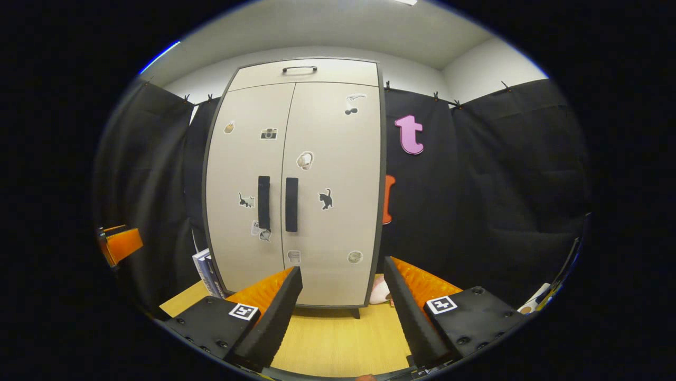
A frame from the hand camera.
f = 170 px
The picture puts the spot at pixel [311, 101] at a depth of 16.7in.
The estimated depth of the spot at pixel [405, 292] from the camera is 3.7in.
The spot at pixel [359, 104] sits 17.0in from the camera.
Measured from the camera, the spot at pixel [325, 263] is 18.3in away.
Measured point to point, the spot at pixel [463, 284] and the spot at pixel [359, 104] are 46.4in apart.
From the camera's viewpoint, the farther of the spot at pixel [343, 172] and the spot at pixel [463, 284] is the spot at pixel [463, 284].
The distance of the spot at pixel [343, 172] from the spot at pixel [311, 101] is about 10.3in.
